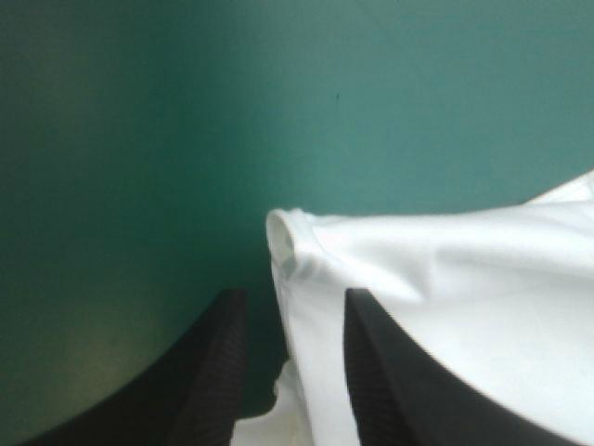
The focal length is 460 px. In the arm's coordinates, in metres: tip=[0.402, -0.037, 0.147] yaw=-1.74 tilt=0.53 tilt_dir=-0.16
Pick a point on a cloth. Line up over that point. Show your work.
Cloth: at (489, 288)
Spot straight below the gripper: (298, 304)
Error right in the picture: about 0.081 m
Error up in the picture: about 0.005 m
Picture right, in the arm's axes = (cos(yaw), sin(yaw)) = (cos(-1.74), sin(-1.74)) = (-0.168, -0.986)
Picture up, in the arm's axes = (-sin(yaw), cos(yaw)) = (0.986, -0.168)
Move = error right * picture right + error up * picture up = 0.081 * (-0.168, -0.986) + 0.005 * (0.986, -0.168) = (-0.009, -0.081) m
Goal = tip + move = (0.402, -0.037) + (-0.009, -0.081) = (0.393, -0.118) m
Length of the move = sqrt((-0.009)^2 + (-0.081)^2) = 0.081 m
Lined up to begin with (within 0.02 m)? 0.081 >= 0.02, so no
